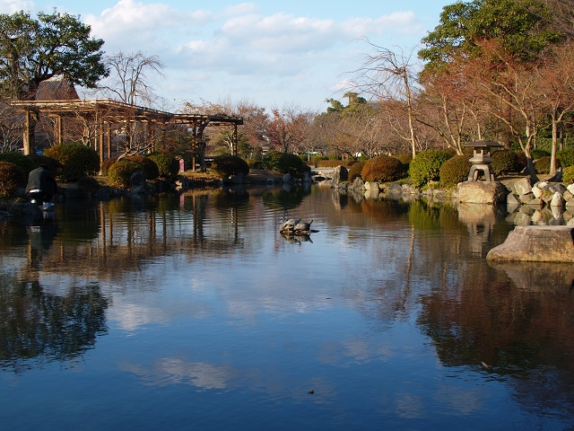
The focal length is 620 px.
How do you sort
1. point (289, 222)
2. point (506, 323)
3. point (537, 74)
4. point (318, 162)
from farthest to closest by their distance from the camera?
point (318, 162) > point (537, 74) > point (289, 222) > point (506, 323)

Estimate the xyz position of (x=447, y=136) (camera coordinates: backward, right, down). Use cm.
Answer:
(-3922, 1019, -502)

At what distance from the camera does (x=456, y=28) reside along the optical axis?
32.2m

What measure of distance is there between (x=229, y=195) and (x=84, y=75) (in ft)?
50.0

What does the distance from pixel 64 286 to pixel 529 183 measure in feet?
61.8

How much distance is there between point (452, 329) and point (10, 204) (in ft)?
49.9

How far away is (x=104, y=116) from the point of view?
30.2 meters

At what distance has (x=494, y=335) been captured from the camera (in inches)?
241

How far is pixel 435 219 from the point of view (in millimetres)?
17062

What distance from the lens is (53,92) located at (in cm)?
4116

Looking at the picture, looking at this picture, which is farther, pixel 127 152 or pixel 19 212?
pixel 127 152

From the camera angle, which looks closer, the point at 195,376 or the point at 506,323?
the point at 195,376

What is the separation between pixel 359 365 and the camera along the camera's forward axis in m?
5.35

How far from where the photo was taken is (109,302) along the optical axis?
24.3ft

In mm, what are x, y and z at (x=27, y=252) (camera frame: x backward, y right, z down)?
(-10930, -4580, 657)

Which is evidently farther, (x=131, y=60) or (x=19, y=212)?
(x=131, y=60)

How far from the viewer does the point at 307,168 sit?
4769 cm

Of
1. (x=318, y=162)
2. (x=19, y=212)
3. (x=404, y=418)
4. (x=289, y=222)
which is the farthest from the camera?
(x=318, y=162)

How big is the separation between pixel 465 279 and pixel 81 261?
602 cm

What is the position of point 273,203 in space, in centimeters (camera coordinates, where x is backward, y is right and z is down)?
(-2364, -50, -46)

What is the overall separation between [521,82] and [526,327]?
892 inches

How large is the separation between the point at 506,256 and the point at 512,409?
5748 mm

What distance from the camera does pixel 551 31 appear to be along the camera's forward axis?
29922 mm
